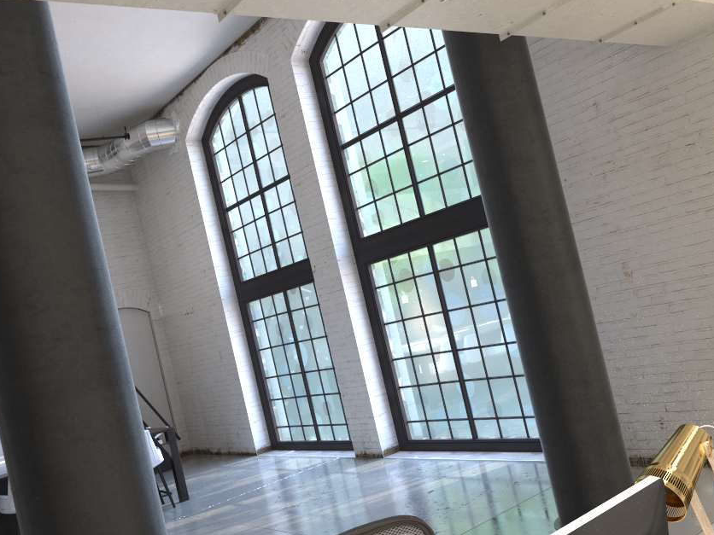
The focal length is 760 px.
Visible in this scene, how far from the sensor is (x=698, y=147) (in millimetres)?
5215

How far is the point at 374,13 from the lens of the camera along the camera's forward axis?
3.51m

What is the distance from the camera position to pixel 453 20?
12.6 feet

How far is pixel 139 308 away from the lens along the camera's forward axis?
12805mm

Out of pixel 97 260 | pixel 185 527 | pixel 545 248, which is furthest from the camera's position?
pixel 185 527

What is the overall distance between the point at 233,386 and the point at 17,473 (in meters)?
8.46

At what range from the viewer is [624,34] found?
15.6 ft

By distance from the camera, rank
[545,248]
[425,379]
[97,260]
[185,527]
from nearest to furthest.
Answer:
[97,260]
[545,248]
[185,527]
[425,379]

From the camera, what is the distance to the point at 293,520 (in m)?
6.75

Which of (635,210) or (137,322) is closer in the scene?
(635,210)

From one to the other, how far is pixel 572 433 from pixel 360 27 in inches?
210

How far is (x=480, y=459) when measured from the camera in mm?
7388

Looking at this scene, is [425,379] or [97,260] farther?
[425,379]

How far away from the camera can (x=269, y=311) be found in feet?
35.3

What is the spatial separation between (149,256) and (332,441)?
5069mm

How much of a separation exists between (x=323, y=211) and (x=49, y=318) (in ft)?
19.8

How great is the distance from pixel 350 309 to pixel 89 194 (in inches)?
225

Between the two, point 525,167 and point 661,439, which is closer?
point 525,167

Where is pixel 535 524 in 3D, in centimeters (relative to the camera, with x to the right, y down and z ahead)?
(122, 175, 508)

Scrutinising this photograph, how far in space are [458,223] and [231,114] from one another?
15.2 feet

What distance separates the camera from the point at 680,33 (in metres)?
5.02

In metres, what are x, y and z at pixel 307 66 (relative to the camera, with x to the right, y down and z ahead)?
(-0.58, -2.39, 9.04)

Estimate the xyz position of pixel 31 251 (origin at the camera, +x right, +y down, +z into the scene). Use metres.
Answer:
(-1.23, -0.06, 2.91)
